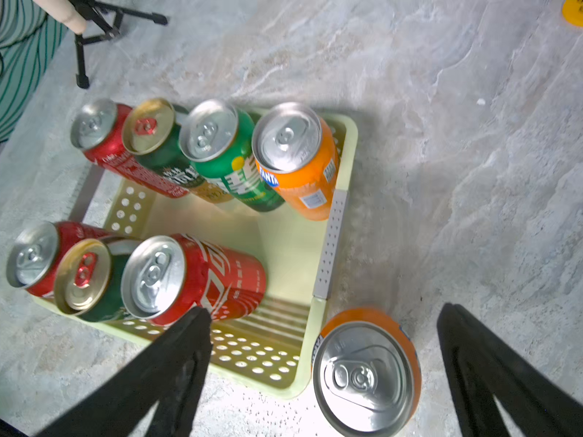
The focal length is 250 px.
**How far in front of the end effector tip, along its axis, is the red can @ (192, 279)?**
The red can @ (192, 279): 8.0 centimeters.

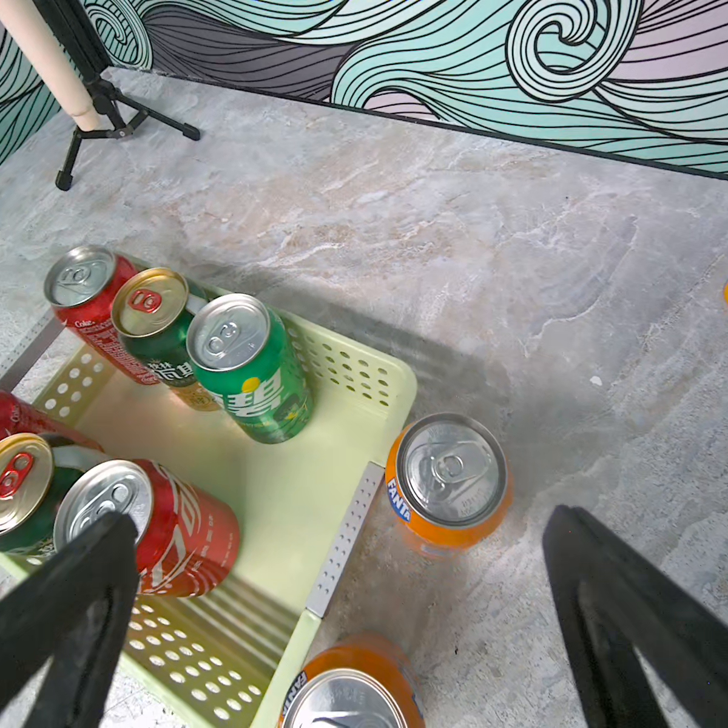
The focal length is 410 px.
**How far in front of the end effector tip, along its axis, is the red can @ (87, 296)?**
The red can @ (87, 296): 22.7 centimeters.

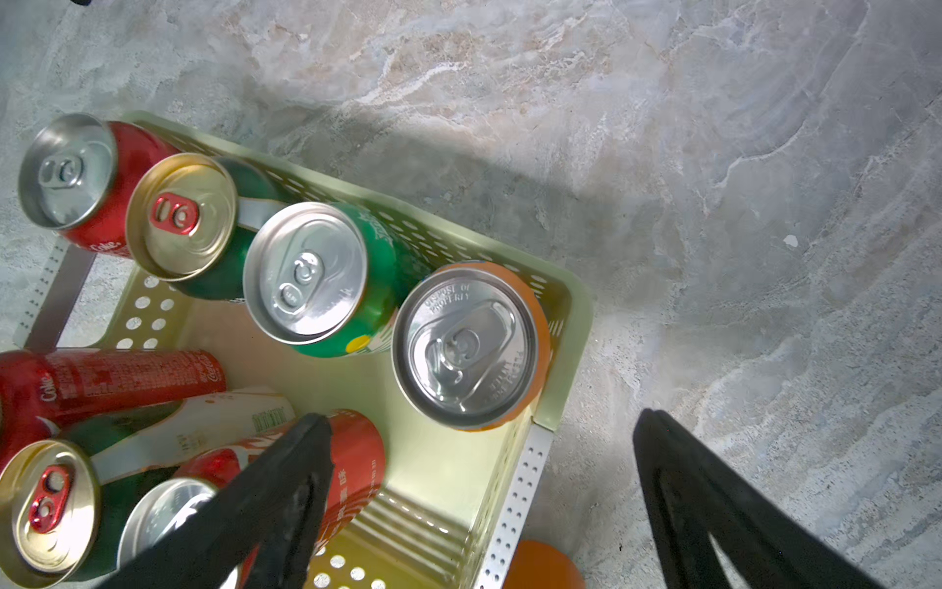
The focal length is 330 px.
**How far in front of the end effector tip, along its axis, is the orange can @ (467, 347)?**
The orange can @ (467, 347): 3.5 centimeters.

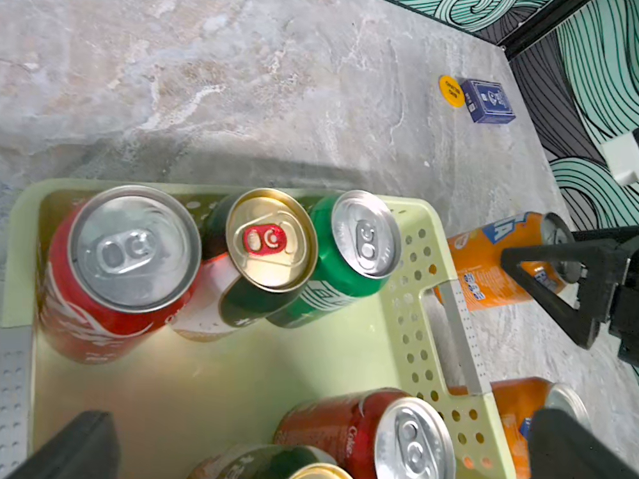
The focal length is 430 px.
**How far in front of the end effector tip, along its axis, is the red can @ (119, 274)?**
The red can @ (119, 274): 8.3 centimeters.

